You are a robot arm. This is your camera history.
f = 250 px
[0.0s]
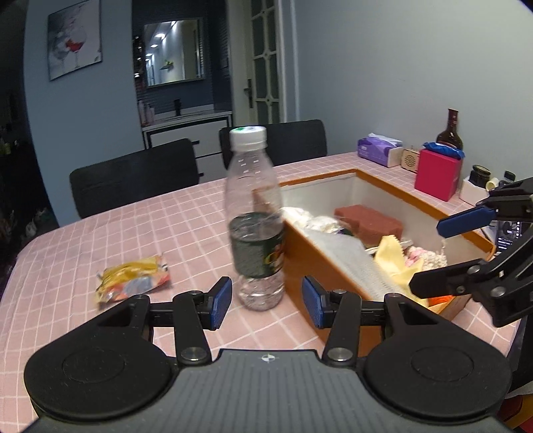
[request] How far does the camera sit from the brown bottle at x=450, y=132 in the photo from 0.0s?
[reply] 58.4 cm from the camera.
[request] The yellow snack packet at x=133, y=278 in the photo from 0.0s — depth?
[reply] Roughly 34.2 cm.
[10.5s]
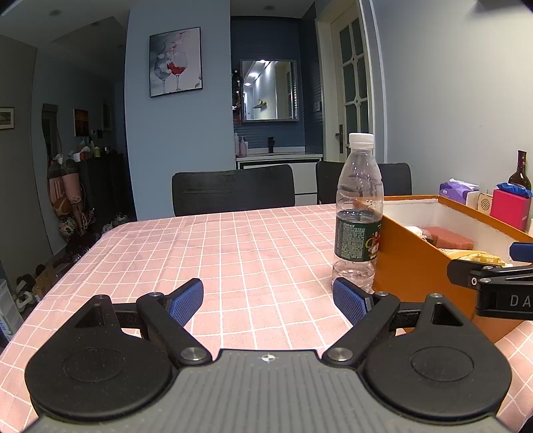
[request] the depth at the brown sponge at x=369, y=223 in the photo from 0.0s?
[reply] Somewhere near 37.6 cm.
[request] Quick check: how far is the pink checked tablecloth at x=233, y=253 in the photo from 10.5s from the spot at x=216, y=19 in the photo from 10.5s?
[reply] roughly 215.0 cm
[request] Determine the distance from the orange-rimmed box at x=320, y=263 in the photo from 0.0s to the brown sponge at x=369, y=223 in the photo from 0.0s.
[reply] Around 17.9 cm, point to point.
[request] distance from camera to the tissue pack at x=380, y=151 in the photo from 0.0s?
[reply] Roughly 81.0 cm.
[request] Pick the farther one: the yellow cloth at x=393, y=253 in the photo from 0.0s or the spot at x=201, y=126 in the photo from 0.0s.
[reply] My answer is the spot at x=201, y=126 in the photo from 0.0s.
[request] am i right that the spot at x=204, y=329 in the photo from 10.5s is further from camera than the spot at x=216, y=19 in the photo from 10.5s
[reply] nope
